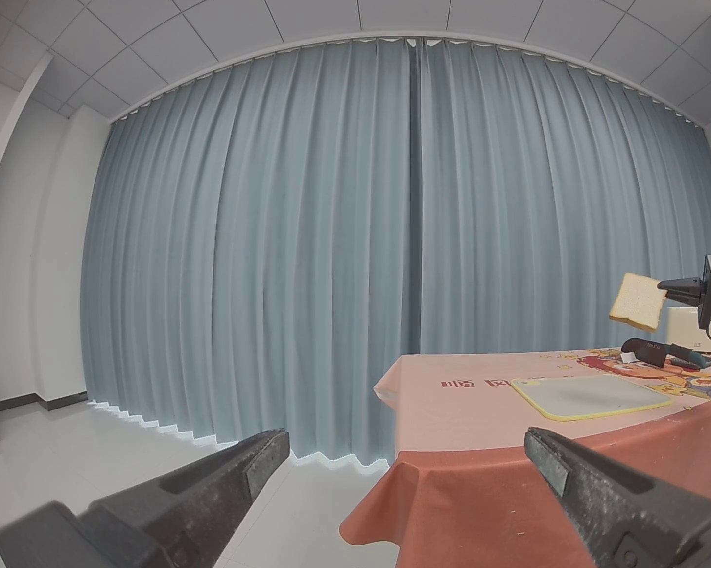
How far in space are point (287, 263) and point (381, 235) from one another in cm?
54.4

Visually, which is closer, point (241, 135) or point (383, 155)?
point (383, 155)

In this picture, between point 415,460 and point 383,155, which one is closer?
point 415,460

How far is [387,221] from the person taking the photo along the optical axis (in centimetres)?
132.7

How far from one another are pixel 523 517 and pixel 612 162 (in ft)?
6.932

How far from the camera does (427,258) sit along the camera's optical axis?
125.3 centimetres

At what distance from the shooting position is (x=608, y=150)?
1.119m

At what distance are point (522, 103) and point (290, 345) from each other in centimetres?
212.1

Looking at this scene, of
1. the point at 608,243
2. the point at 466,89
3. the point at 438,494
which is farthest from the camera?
the point at 466,89

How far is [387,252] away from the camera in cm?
131.1

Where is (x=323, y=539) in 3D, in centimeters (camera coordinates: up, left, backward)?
(-101.2, 17.7, -73.1)

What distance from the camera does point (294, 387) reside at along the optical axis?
1348 millimetres

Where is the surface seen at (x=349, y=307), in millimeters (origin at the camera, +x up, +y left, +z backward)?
(-122, 30, -1342)

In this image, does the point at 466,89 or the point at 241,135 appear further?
the point at 241,135

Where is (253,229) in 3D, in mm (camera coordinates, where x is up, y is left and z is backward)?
(327, 607, -1496)

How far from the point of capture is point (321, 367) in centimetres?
134.1

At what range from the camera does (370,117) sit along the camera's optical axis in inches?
55.52

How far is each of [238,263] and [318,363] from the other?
2.466 ft

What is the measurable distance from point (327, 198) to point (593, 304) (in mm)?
1646

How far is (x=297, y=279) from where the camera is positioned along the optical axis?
140.7cm

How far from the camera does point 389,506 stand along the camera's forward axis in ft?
0.655

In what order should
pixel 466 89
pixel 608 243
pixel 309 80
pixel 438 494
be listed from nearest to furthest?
pixel 438 494
pixel 608 243
pixel 466 89
pixel 309 80

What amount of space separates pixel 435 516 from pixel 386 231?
1255mm
